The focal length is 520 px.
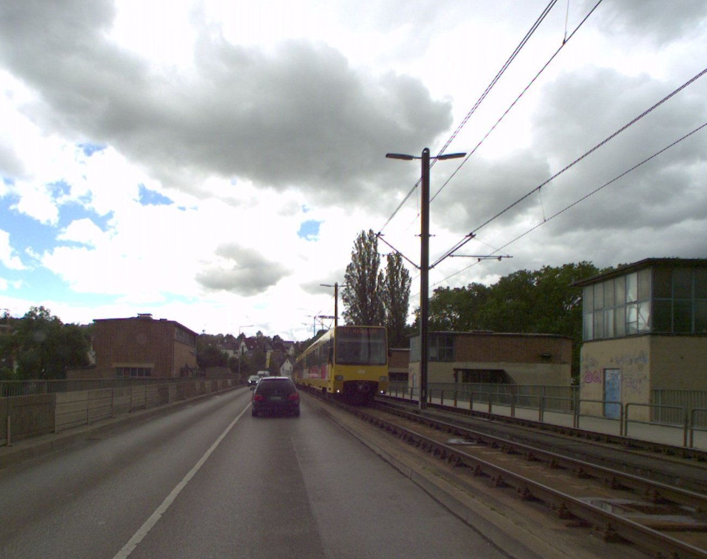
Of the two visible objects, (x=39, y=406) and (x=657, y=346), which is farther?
(x=657, y=346)

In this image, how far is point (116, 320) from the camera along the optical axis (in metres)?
68.4

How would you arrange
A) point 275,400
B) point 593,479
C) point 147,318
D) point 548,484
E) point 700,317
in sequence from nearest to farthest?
1. point 548,484
2. point 593,479
3. point 275,400
4. point 700,317
5. point 147,318

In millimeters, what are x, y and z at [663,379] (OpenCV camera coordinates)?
(9948, 3375, 18770)

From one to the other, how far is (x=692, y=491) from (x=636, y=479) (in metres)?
0.89

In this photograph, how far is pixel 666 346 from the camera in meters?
19.0

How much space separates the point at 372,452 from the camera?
390 inches

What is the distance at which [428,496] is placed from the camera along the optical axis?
20.7ft

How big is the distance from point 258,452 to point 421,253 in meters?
11.9

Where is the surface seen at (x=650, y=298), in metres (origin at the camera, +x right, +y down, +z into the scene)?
(9.66, 0.80, 19.46)

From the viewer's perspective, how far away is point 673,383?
1881cm

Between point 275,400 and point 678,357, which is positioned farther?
point 678,357

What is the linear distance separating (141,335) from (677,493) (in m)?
71.0

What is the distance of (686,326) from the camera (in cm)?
2228

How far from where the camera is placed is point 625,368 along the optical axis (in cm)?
2011

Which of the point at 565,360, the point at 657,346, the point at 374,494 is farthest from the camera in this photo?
the point at 565,360

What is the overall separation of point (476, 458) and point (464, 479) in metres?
2.07

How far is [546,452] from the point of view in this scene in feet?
29.4

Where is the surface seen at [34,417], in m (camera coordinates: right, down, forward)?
(-6.60, 2.72, 9.58)

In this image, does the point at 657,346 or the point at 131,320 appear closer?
the point at 657,346

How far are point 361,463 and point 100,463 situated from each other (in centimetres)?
465

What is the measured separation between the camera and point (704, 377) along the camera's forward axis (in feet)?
62.3

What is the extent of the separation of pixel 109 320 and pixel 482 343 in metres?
49.8
